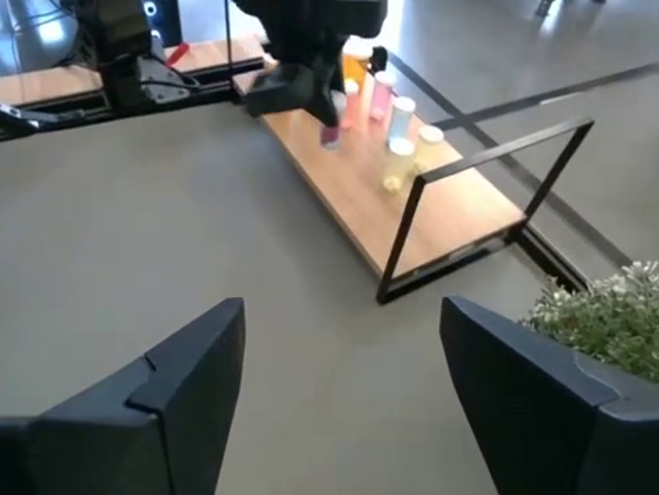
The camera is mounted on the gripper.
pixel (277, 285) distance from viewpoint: 47.9 centimetres.
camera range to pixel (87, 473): 4.3 centimetres.
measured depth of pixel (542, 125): 221.8 centimetres.
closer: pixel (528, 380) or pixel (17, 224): Pixel (528, 380).
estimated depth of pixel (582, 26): 295.5 centimetres.
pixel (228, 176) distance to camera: 57.7 centimetres.
